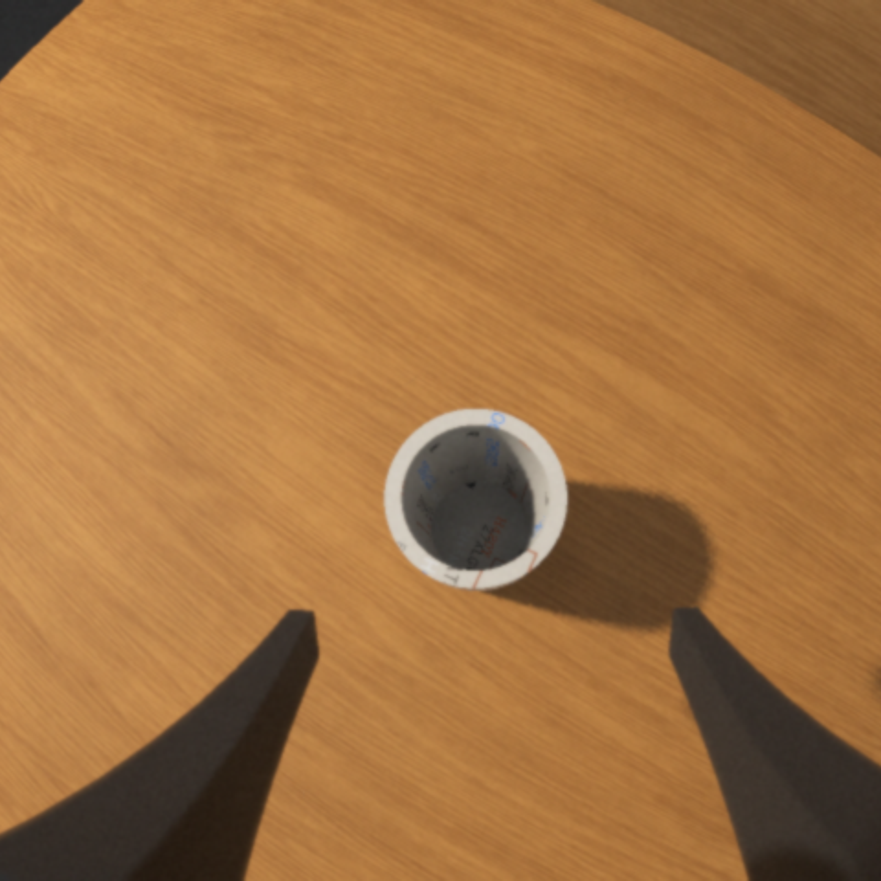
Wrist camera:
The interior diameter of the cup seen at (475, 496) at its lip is 0.04 meters.
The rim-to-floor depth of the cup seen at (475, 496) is 0.06 meters.
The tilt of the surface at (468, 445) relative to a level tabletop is 88 deg.
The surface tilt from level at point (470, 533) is 0 deg.
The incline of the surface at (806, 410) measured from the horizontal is 0 deg.
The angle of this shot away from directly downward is 15 deg.
